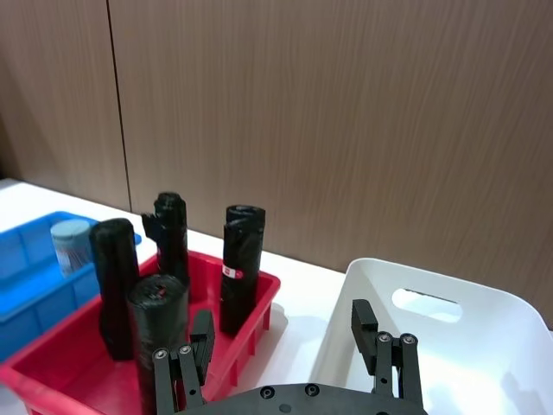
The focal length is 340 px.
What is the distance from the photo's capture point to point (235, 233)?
1.248 ft

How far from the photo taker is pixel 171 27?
0.539m

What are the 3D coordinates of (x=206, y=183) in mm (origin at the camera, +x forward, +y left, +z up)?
(623, 124, 45)

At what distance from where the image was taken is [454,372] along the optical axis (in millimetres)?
397

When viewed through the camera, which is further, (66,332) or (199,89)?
(199,89)

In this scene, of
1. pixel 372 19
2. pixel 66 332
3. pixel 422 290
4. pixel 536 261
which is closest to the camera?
pixel 66 332

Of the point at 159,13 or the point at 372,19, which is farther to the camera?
the point at 159,13

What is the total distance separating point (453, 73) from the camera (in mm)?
416

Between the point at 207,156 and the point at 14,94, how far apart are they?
0.473 metres

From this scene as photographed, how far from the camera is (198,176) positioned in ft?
2.048

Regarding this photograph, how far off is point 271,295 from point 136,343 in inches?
7.18

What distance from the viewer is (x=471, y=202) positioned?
46.5 centimetres

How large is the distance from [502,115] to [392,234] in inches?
8.49

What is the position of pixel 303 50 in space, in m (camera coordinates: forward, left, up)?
(0.475, -0.040, 0.221)

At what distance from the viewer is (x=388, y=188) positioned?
503mm

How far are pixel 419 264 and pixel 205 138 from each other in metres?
0.409

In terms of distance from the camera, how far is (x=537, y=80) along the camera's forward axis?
1.268 ft

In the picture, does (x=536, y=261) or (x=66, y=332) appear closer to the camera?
(x=66, y=332)

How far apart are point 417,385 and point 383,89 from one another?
0.411 metres

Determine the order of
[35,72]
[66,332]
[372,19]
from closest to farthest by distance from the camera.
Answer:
[66,332] → [372,19] → [35,72]

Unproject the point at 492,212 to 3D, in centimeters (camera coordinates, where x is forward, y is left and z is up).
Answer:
(45.9, -29.7, -0.6)

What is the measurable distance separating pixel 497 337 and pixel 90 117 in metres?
0.751

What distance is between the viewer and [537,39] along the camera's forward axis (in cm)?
37.3
